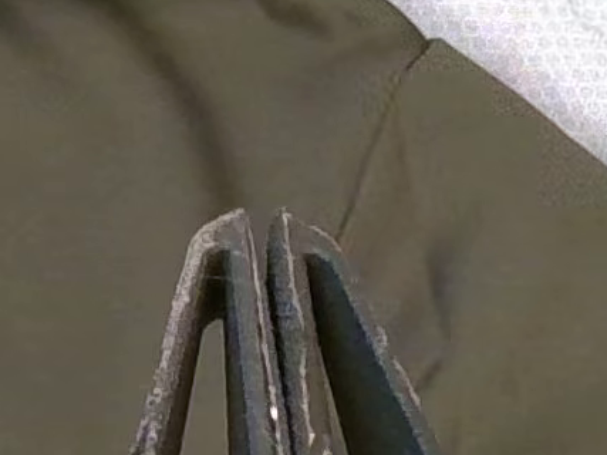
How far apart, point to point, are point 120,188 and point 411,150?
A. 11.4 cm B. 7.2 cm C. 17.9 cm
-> A
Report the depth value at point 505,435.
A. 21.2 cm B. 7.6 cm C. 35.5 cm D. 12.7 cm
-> C
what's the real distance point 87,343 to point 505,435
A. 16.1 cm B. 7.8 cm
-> A
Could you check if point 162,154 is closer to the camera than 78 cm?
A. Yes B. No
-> A
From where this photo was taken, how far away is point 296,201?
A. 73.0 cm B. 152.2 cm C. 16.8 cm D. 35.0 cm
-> D
